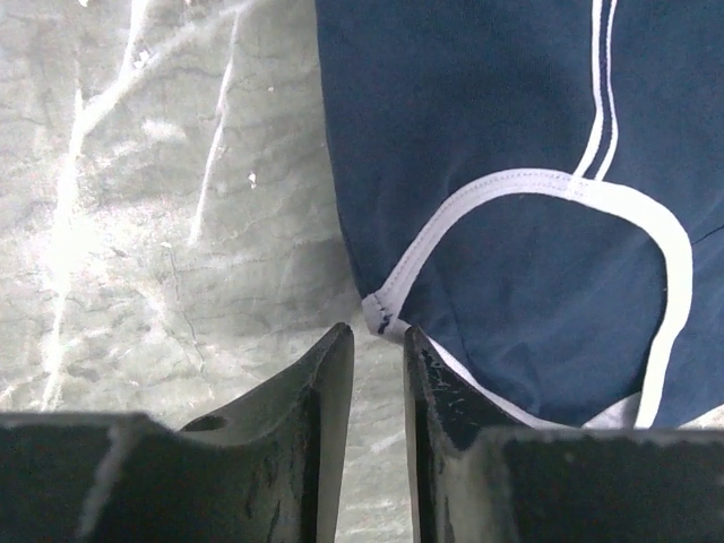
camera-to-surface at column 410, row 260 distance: 14.7 cm
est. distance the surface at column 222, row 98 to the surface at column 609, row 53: 10.0 cm
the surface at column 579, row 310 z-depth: 16.9 cm
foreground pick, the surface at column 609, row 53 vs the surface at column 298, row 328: the surface at column 609, row 53
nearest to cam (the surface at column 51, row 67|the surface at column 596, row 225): the surface at column 51, row 67
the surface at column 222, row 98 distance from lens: 11.8 cm
